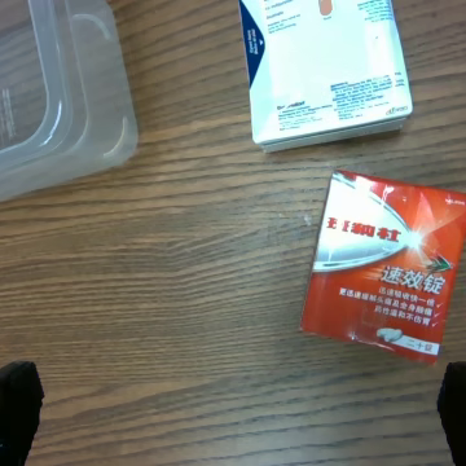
With x increasing rightward, is the step dx from the image centre to the red box at x=382, y=264 positive? -> yes
Does the red box at x=382, y=264 come after or before the image centre in a right-to-left scan? -> before
